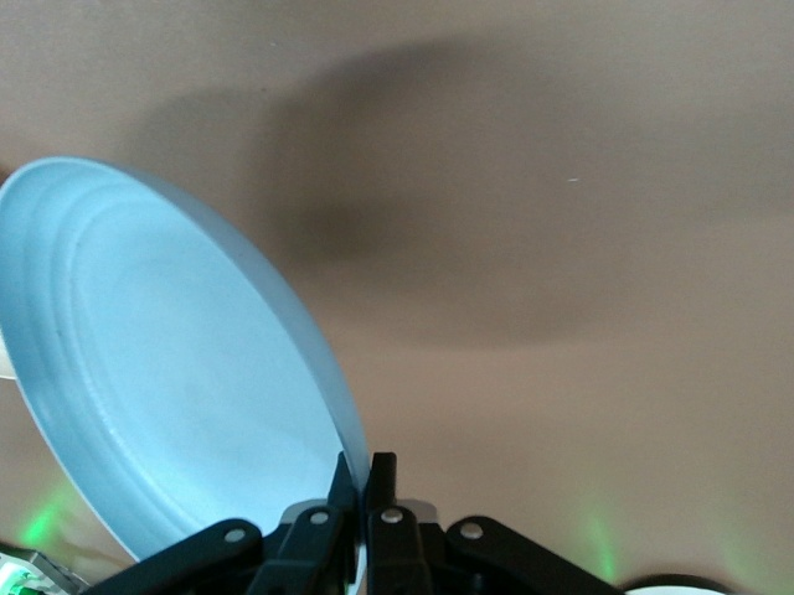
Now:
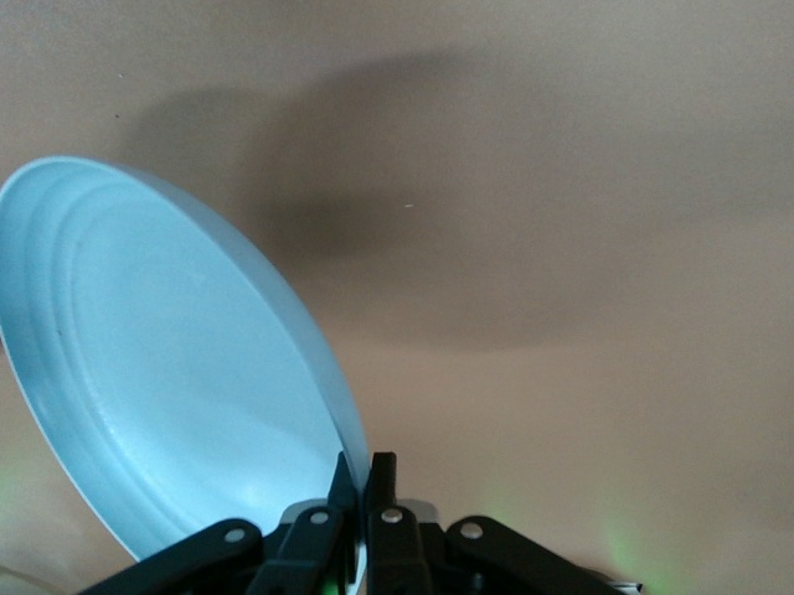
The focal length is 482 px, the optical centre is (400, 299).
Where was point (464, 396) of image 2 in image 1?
[599, 391]
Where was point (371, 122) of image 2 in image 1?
[545, 86]
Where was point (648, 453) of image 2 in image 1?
out of view
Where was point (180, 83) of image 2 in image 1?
[335, 50]
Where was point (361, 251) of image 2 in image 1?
[510, 233]
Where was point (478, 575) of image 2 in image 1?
on the gripper
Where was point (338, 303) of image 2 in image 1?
[474, 290]
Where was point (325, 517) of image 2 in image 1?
on the gripper
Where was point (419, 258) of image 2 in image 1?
[575, 240]
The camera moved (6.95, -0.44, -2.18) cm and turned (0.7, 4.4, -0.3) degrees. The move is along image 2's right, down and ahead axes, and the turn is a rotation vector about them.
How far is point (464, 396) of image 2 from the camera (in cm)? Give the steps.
In image 1: (599, 391)
Lens distortion: small
Without the rotation = (599, 391) rotated by (-0.7, -4.4, 0.3) degrees = (557, 395)
Disparity in x = 557 - 464 = 93 px
Pixels from centre = 557 - 400 = 157 px
Depth = (focal length * move right - pixels from centre * move ahead) / disparity = (482 * 6.95 - 157 * (-2.18)) / 93 = (3349.9 - (-342.26)) / 93 = 3692.16 / 93 = 39.7 cm
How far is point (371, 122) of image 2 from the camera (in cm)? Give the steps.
In image 1: (545, 86)
Lens distortion: small
Without the rotation = (545, 86) rotated by (-0.7, -4.4, 0.3) degrees = (506, 98)
Disparity in x = 506 - 371 = 135 px
Pixels from centre = 506 - 400 = 106 px
Depth = (focal length * move right - pixels from centre * move ahead) / disparity = (482 * 6.95 - 106 * (-2.18)) / 135 = (3349.9 - (-231.08)) / 135 = 3580.98 / 135 = 26.5 cm
